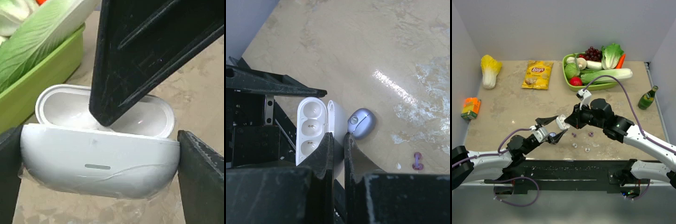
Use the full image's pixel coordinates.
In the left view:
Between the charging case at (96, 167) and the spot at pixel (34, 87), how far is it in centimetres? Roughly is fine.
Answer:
41
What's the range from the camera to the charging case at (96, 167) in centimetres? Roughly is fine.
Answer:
13
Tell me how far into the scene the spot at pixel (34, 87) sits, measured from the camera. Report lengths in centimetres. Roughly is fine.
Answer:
51
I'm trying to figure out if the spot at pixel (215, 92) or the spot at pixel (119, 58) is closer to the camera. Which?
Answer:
spot at pixel (119, 58)
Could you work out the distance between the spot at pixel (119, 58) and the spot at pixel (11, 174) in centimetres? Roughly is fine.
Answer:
7
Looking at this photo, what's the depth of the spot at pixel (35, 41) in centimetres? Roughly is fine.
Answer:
52
